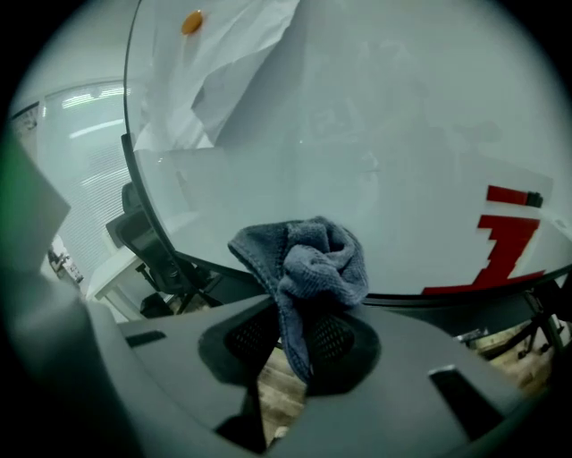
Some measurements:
The depth of the spot at (191,325) is five centimetres.
The spot at (191,325) and the spot at (187,288) sit about one hundred eleven centimetres from each other.
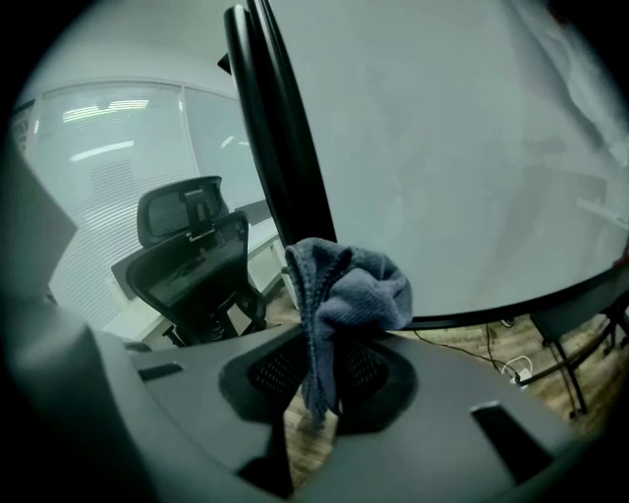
The depth of the spot at (381,217) is nine centimetres.
The spot at (390,209) and the spot at (233,278) sit about seventy-three centimetres from each other.
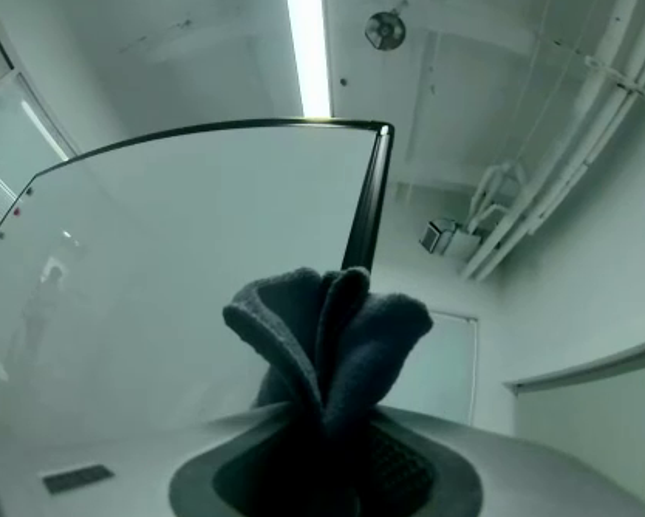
The depth of the cloth near (328,333) is ten centimetres.
The cloth near (328,333) and the spot at (324,89) sit about one hundred fifty-six centimetres from each other.
